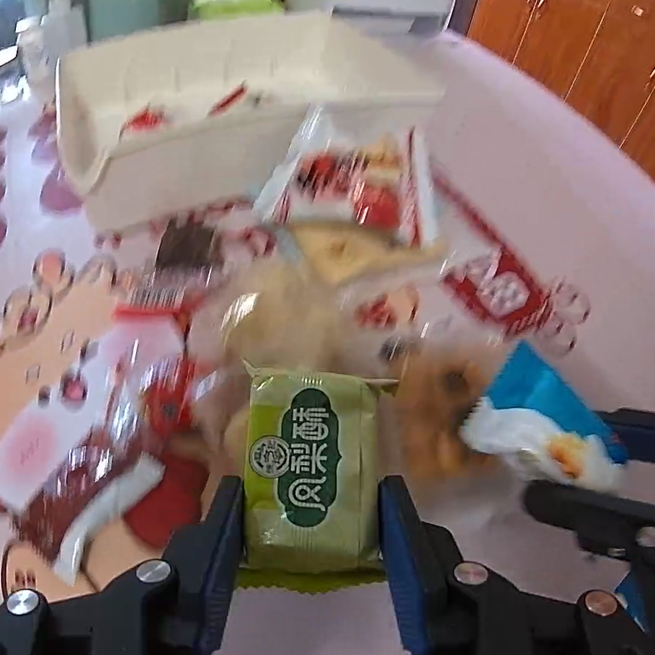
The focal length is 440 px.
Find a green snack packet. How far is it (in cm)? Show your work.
Position in the image: (310, 466)
Opposite edges: (309, 574), (316, 371)
Apparent size = sqrt((316 - 309)^2 + (574 - 371)^2) = 203 px
True size ≈ 5.5 cm
Depth = focal length * true size / apparent size = 440 * 5.5 / 203 = 11.9 cm
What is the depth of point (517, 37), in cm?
148.1
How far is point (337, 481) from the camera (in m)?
0.113
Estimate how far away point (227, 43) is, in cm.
39.2
